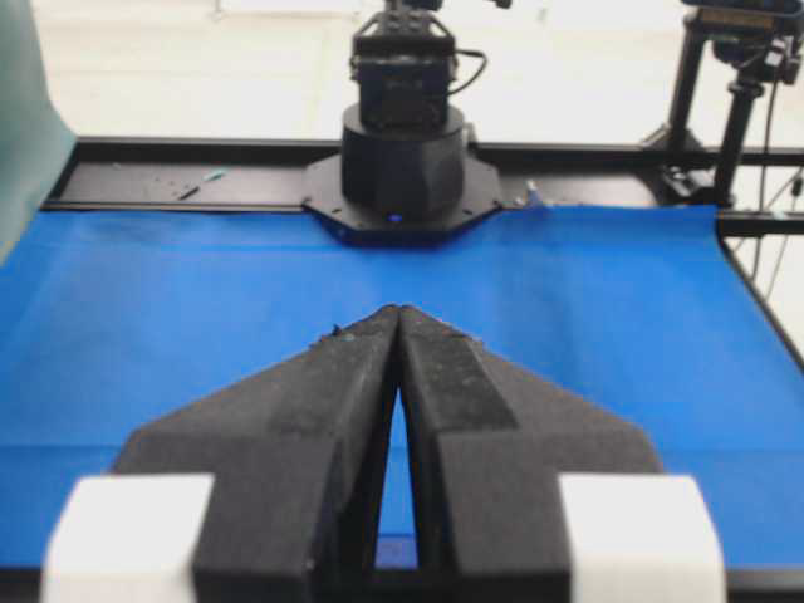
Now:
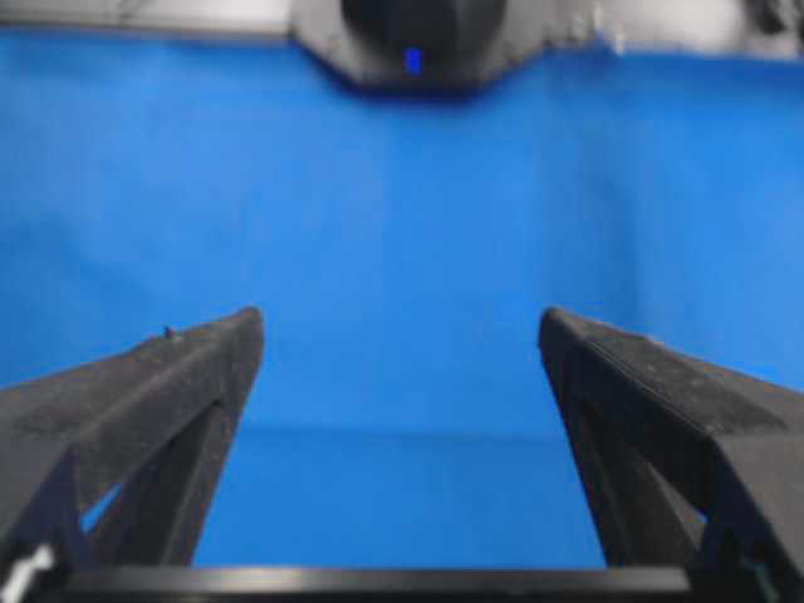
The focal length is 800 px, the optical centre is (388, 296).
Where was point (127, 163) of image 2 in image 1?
[180, 289]
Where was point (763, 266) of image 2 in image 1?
[668, 340]
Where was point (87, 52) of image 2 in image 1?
[150, 223]
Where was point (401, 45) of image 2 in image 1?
[386, 209]
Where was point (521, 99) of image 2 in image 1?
[479, 245]
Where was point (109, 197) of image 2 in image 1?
[166, 309]
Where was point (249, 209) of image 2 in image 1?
[273, 314]
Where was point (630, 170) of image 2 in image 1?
[563, 284]
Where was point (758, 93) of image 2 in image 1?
[659, 236]
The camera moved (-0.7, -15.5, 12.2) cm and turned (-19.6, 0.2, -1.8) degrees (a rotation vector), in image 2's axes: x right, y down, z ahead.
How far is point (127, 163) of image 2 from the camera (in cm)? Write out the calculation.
In image 1: (180, 289)
Lens distortion: small
Corrected for the turn = (180, 289) rotated by (19.6, -0.2, 1.8) degrees = (168, -4)
Disparity in y = -4 − 163 = -167 px
Pixels from centre = -4 − 296 = -300 px
Depth = (focal length × move down − pixels from centre × move ahead) / disparity = (800 × (-15.5) − (-300) × 12.2) / (-167) = (-12400 − (-3660)) / (-167) = -8740 / (-167) = 52.3 cm
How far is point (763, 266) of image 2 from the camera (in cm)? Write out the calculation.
In image 1: (668, 340)
Lens distortion: small
Corrected for the turn = (668, 340) rotated by (19.6, -0.2, 1.8) degrees = (679, 69)
Disparity in y = 69 − 266 = -197 px
Pixels from centre = 69 − 296 = -227 px
Depth = (focal length × move down − pixels from centre × move ahead) / disparity = (800 × (-15.5) − (-227) × 12.2) / (-197) = (-12400 − (-2769.4)) / (-197) = -9630.6 / (-197) = 48.9 cm
